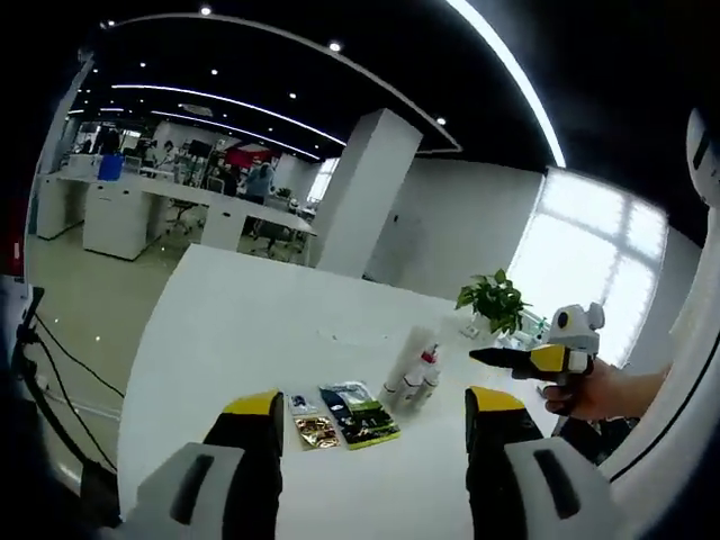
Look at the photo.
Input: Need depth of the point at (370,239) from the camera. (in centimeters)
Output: 301.5
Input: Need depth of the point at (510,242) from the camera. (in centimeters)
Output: 233.6
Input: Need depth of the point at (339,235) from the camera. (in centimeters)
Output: 278.8
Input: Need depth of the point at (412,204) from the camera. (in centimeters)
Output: 355.0
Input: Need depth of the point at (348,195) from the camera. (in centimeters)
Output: 262.3
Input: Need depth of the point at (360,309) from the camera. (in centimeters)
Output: 90.0
